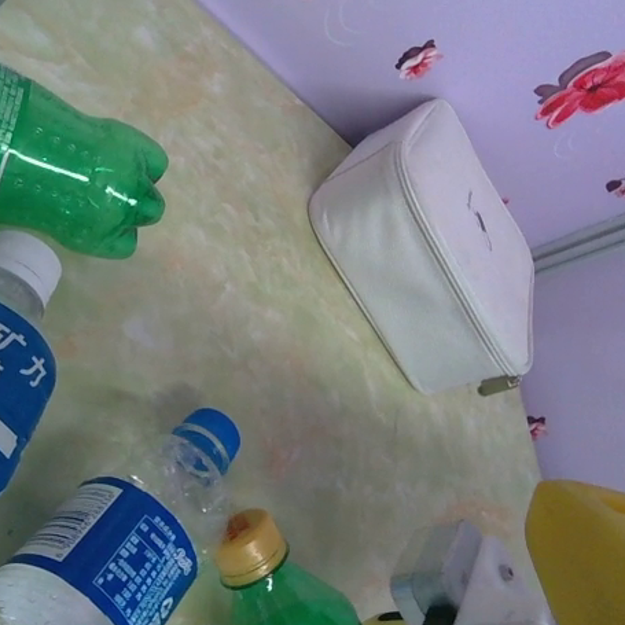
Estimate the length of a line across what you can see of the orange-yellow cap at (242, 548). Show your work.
Physical size ≈ 3.2 cm
Edge pixels: (216, 562), (278, 531)
Size in the image = √((278 − 216)² + (562 − 531)²) = 69 px
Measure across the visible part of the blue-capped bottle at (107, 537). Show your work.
Physical size ≈ 5.2 cm
Edge pixels: (70, 500), (175, 605)
Size in the image = √((175 − 70)² + (605 − 500)²) = 148 px
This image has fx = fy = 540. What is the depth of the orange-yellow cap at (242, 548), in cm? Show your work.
Distance from the camera = focal length × physical size / size in the image = 540 × 3.2 / 69 = 25.0 cm
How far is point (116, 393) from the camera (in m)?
0.260
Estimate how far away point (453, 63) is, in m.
0.542
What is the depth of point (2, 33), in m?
0.283
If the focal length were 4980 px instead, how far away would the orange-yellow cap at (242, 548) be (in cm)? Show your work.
Distance from the camera = focal length × physical size / size in the image = 4980 × 3.2 / 69 = 231.0 cm
